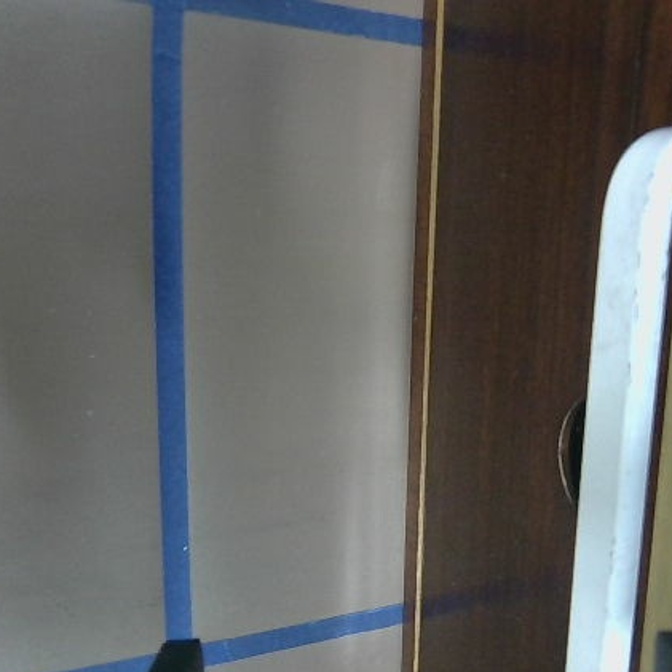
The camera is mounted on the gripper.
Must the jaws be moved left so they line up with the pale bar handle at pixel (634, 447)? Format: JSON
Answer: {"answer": false}
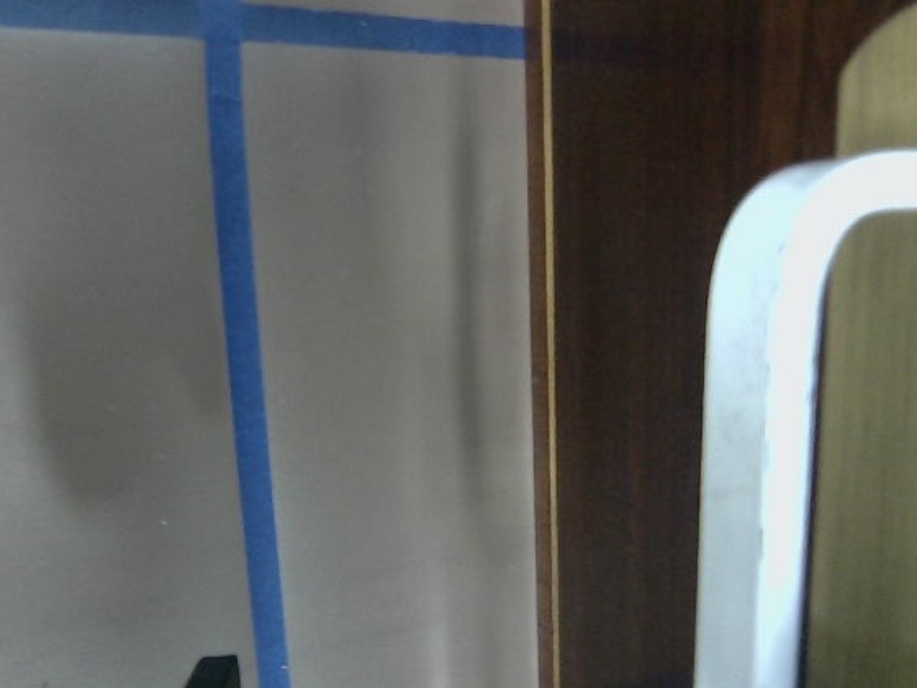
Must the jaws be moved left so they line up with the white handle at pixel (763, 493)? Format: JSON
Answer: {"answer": false}
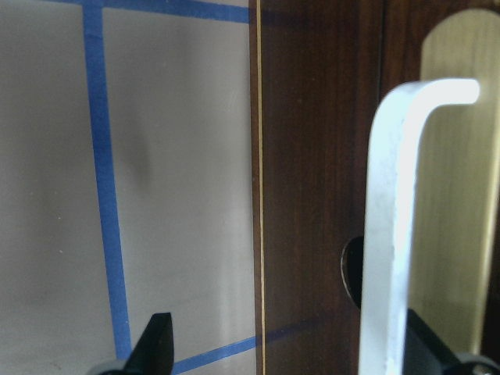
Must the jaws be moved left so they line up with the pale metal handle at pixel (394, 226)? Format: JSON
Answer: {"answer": false}
